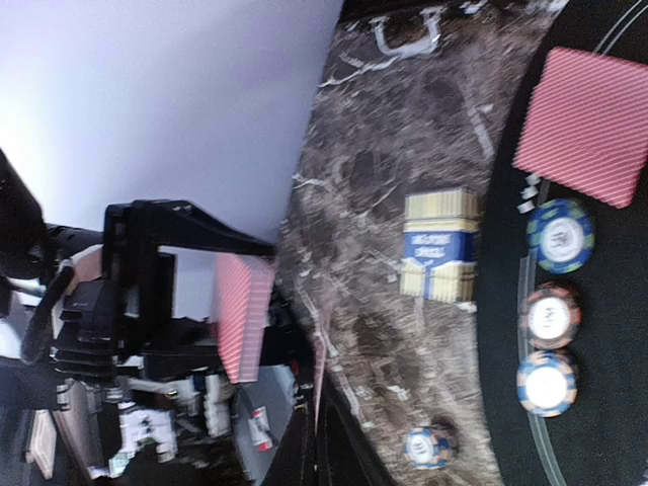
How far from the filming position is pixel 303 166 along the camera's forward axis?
22.11 inches

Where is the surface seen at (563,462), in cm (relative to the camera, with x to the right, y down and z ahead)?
(16.6, 14.6, 15.8)

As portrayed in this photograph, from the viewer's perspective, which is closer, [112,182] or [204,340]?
[204,340]

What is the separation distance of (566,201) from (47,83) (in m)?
0.662

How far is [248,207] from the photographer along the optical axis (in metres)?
0.631

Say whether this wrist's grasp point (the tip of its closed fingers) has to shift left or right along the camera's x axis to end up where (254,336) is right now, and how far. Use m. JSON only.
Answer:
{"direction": "left", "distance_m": 0.031}

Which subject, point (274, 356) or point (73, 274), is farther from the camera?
point (274, 356)

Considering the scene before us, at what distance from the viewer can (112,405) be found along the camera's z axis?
83.5cm

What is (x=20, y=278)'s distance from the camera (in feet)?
0.567

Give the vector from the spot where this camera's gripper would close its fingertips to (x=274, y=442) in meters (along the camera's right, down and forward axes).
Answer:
(-0.077, 0.331, 0.497)

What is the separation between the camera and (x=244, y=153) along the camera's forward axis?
585mm

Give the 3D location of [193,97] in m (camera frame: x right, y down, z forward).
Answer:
(-0.198, -0.239, 0.511)

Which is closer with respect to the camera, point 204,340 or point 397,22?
point 204,340

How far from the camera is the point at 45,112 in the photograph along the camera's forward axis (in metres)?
0.415

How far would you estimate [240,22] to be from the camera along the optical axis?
1.580ft

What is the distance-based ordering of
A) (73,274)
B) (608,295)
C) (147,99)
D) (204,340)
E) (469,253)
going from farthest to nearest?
(147,99), (469,253), (204,340), (608,295), (73,274)

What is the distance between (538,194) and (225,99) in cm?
49.2

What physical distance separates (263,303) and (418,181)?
0.217 meters

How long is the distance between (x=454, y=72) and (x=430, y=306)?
0.218m

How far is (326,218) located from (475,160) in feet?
0.823

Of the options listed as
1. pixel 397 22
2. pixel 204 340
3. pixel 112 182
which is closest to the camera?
pixel 204 340

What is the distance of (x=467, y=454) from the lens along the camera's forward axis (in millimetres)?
234

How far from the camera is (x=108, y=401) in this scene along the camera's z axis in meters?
0.812

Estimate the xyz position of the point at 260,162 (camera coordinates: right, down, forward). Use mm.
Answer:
(-96, -145, 603)

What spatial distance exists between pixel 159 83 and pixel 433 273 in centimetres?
49.1

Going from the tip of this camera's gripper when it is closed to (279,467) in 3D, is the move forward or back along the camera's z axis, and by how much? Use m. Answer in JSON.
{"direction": "back", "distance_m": 0.032}

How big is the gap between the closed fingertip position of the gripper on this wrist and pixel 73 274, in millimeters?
125
